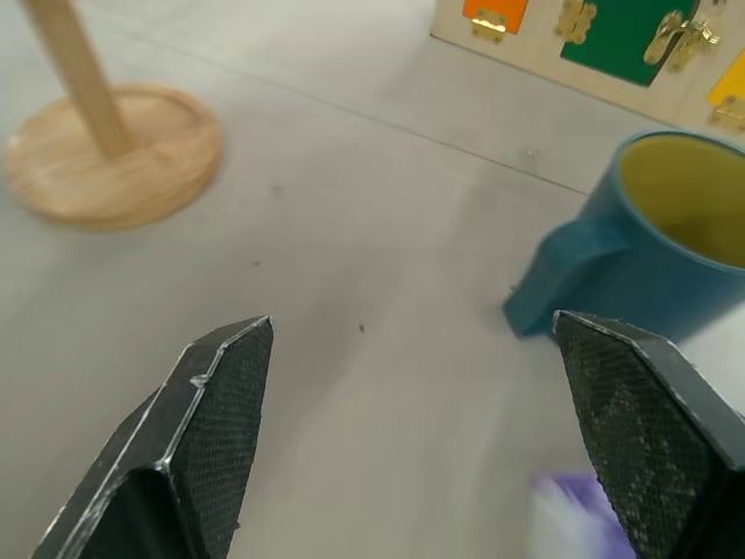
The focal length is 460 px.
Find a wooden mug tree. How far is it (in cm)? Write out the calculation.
Position in the image: (110, 157)
Opposite edges: (44, 110), (218, 128)
Span in pixels = √((218 - 44)² + (128 - 110)²) = 175 px
True span ≈ 11.6 cm
Distance from the camera = focal length × true span / span in pixels = 460 × 11.6 / 175 = 30.5 cm
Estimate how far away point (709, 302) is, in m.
0.182
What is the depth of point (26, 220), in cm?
26.0
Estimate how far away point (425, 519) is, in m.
0.187
